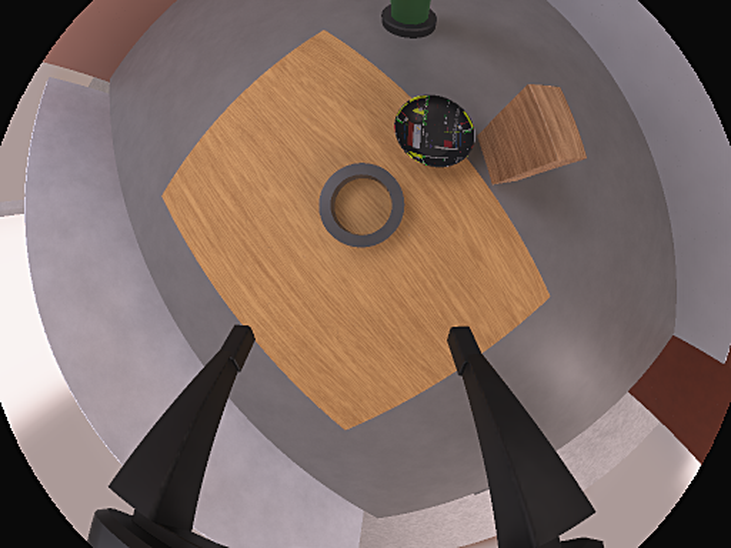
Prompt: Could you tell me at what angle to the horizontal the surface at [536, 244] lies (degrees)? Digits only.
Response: 0

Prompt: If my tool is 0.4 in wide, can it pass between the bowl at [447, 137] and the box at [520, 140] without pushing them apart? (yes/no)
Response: Yes.

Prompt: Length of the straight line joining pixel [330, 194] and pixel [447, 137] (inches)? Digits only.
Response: 6.9

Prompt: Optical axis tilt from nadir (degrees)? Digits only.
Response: 12

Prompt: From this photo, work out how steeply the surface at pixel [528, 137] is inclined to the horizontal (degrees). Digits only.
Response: 90

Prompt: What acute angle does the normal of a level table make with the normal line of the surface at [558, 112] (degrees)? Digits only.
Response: 0

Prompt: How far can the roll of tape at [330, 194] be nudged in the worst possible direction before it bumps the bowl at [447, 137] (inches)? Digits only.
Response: 1.2

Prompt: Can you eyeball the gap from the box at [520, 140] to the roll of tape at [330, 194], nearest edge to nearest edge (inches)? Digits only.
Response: 5.1

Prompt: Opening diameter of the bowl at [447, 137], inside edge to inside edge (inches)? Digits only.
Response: 3.9

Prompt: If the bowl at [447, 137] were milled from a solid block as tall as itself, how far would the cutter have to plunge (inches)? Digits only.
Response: 1.2

